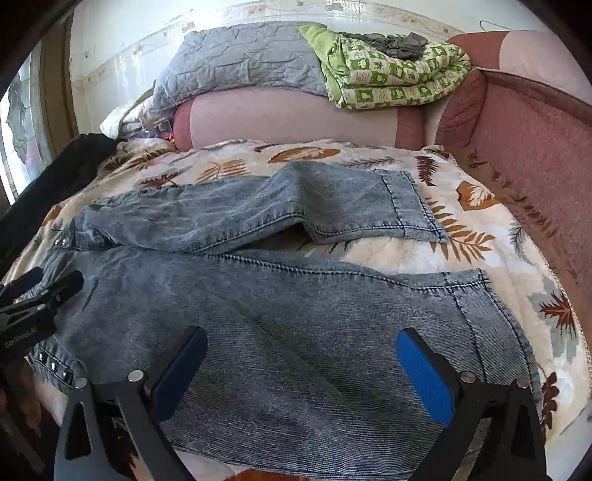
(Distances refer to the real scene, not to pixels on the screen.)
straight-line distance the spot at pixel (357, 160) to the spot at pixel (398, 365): 40.4cm
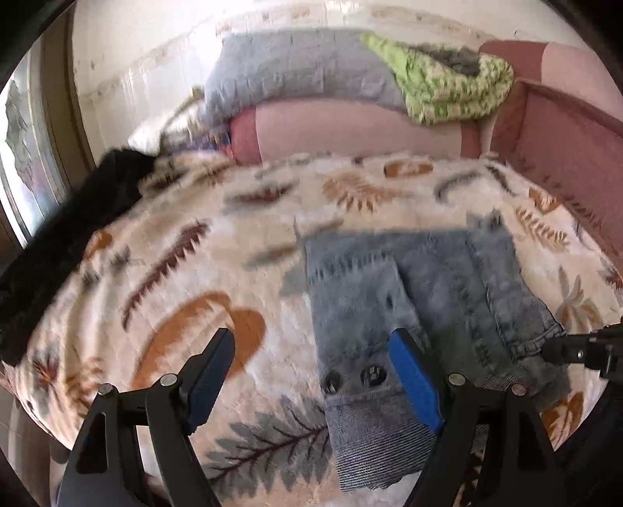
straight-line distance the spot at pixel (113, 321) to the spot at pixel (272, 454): 23.8cm
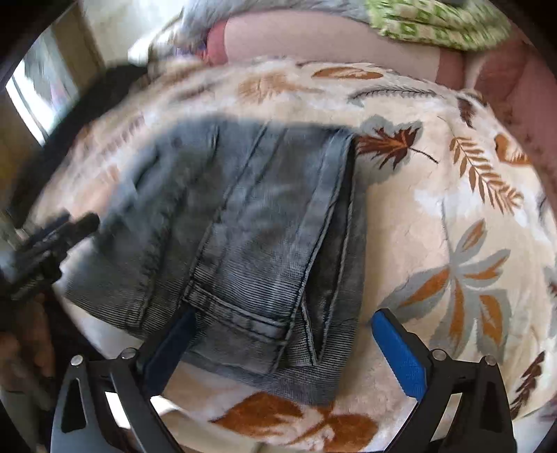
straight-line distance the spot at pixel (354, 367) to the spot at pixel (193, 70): 75.9cm
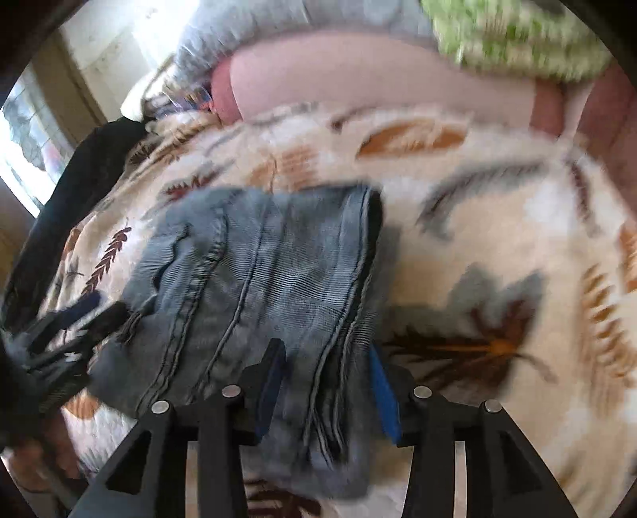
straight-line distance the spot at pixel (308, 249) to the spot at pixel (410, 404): 9.1cm
